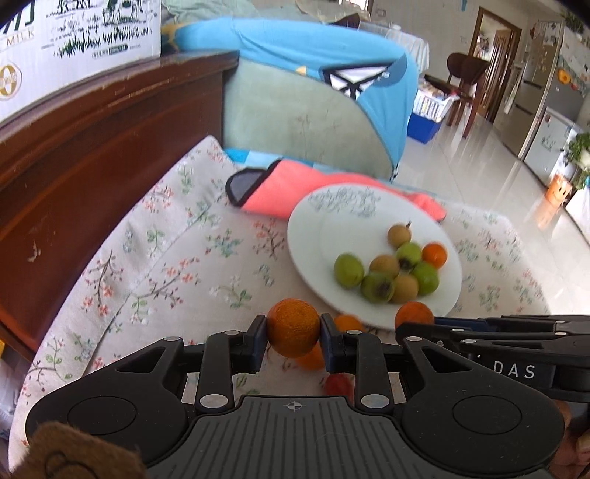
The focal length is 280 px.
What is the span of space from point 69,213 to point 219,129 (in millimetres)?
316

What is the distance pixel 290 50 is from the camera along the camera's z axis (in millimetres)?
338

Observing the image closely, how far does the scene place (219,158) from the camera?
38.8cm

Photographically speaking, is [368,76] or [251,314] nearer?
[251,314]

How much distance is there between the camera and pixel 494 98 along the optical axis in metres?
3.09

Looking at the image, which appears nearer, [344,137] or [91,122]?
[91,122]

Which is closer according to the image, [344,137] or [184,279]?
[184,279]

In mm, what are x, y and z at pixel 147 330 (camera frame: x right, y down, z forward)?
(-127, 65, 205)

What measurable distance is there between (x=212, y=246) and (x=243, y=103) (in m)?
0.29

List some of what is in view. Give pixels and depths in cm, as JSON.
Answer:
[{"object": "dark wooden board", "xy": [92, 140], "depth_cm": 17.8}, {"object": "cushioned chair", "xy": [295, 111], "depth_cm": 41.1}, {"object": "small red fruit", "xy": [337, 384], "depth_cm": 18.2}]

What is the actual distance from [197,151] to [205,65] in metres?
0.12

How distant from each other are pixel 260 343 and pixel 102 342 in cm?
17.5

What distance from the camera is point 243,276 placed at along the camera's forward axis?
0.26 metres

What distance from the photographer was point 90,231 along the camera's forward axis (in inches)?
8.26

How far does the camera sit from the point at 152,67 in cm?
20.3

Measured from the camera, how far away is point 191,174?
0.33 m

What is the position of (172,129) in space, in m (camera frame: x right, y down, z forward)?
(-0.155, -0.158, 0.296)

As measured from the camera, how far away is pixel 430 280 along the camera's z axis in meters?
0.25
